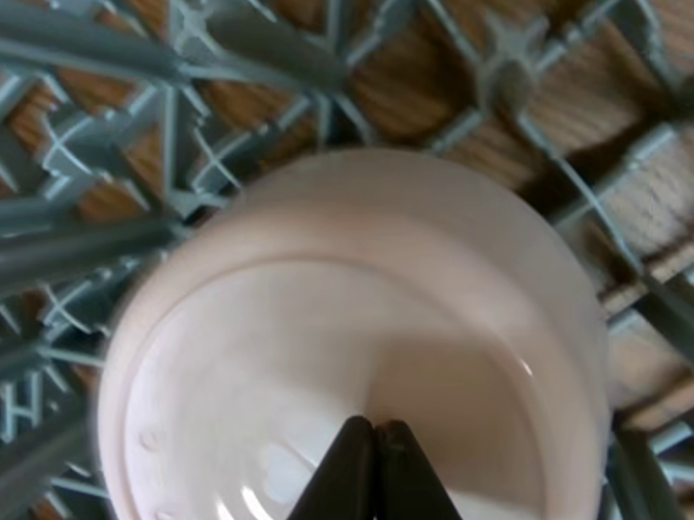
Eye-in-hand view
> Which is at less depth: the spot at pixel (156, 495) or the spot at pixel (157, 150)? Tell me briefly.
Should be the spot at pixel (156, 495).
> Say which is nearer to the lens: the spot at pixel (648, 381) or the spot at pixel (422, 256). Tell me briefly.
Closer: the spot at pixel (422, 256)
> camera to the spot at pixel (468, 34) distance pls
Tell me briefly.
Around 161 mm.
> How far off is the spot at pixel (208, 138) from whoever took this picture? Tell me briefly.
Somewhere near 181 mm.
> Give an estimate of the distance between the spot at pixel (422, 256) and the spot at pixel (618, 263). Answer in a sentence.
My estimate is 105 mm.
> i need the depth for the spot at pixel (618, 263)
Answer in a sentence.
It's roughly 166 mm from the lens.
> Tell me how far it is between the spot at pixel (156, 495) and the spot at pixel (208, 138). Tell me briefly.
Close to 112 mm.
